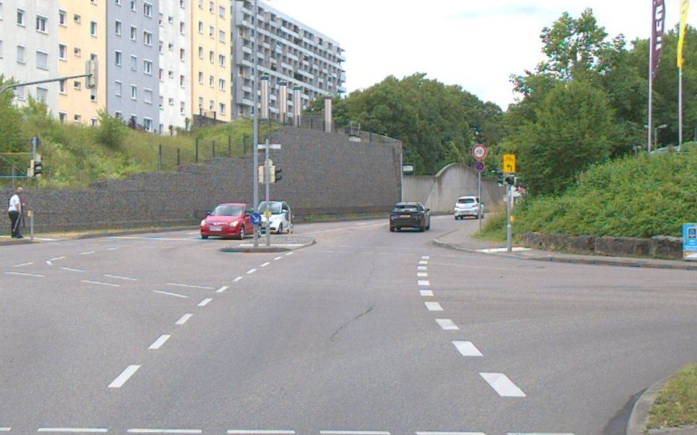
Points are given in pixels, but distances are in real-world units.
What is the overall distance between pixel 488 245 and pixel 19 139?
21771mm

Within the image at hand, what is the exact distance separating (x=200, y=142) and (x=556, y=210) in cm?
3490

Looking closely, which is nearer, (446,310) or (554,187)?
(446,310)

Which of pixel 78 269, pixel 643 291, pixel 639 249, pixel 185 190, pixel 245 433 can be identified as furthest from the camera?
pixel 185 190

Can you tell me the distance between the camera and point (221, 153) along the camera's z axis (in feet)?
239

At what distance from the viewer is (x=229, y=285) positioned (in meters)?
24.1

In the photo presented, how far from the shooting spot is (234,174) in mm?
70710

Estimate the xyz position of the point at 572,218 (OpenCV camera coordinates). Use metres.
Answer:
(7.99, 0.02, 42.33)

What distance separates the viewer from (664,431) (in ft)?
28.9

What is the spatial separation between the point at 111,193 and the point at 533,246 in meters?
22.1

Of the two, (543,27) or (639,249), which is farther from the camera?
(543,27)

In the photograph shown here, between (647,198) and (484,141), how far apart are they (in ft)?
32.7

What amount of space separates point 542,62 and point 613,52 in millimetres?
3196

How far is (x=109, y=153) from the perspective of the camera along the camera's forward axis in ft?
204

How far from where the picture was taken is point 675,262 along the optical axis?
36.0 metres

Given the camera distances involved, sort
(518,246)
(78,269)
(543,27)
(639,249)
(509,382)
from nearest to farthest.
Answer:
(509,382), (78,269), (639,249), (518,246), (543,27)

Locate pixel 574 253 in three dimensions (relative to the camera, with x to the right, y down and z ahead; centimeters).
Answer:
(762, 117, 4015)

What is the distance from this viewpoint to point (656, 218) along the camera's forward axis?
38865mm

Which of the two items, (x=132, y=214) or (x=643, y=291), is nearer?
(x=643, y=291)

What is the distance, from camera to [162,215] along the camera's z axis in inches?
2395

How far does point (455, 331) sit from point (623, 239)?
24.4m

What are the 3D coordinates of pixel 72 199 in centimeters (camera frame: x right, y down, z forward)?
(-1253, -79, 5187)

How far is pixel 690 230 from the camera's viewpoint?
36.9 meters
